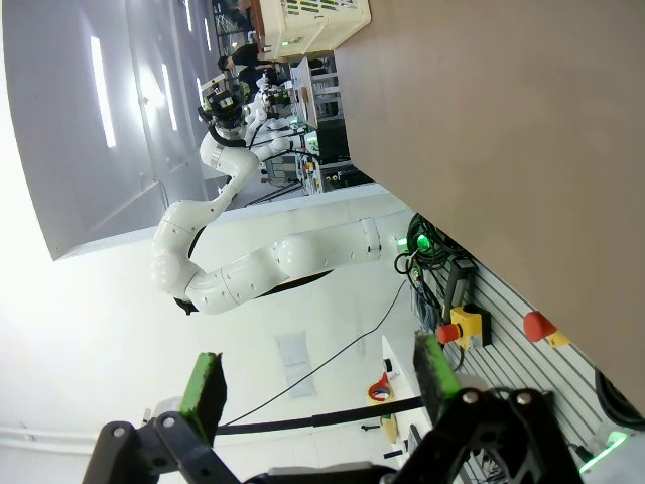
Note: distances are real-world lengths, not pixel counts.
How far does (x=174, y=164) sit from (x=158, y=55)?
1322 mm

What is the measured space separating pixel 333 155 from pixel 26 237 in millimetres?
2082

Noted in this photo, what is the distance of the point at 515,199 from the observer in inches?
12.68

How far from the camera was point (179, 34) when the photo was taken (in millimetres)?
3893

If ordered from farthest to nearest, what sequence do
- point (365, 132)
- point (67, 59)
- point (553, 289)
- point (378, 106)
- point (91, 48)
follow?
point (91, 48) → point (67, 59) → point (365, 132) → point (378, 106) → point (553, 289)

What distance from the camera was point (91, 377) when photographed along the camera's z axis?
5.910ft

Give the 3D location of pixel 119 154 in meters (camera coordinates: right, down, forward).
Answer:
(-1.724, -0.791, 2.659)

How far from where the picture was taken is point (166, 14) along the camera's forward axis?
3589 millimetres

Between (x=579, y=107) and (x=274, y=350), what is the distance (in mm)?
1711

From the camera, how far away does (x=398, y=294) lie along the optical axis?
5.563 ft

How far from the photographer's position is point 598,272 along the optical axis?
222mm

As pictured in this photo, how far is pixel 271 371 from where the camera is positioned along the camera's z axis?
178.4cm

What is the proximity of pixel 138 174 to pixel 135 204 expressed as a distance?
1.030 ft

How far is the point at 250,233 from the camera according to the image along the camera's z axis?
1600 mm

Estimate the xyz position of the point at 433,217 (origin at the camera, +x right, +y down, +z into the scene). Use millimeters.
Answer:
(172, -48, 541)

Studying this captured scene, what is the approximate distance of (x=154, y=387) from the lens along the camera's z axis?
1823mm

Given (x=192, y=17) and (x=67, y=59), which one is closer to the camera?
(x=67, y=59)

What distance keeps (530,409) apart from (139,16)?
4277mm

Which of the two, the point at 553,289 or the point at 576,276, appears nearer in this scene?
the point at 576,276

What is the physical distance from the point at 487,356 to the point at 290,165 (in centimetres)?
296.7

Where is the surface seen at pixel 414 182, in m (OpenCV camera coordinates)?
(0.155, -0.112, 0.590)

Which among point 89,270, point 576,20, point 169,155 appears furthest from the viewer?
point 169,155

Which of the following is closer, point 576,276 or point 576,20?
point 576,20
